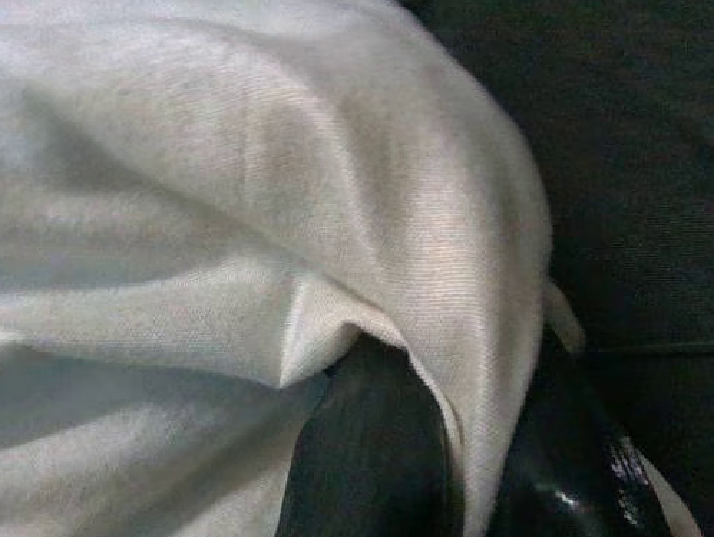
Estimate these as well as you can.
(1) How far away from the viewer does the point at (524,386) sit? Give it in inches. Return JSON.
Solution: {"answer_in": 2.4}
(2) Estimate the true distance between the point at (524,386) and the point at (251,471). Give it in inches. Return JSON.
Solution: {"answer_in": 1.9}
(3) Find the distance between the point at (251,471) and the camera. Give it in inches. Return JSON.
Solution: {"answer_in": 3.5}
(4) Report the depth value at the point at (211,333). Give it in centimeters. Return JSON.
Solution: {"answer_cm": 7.4}
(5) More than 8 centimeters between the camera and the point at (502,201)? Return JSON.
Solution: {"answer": false}
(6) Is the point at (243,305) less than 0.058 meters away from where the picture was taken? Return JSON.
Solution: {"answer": false}
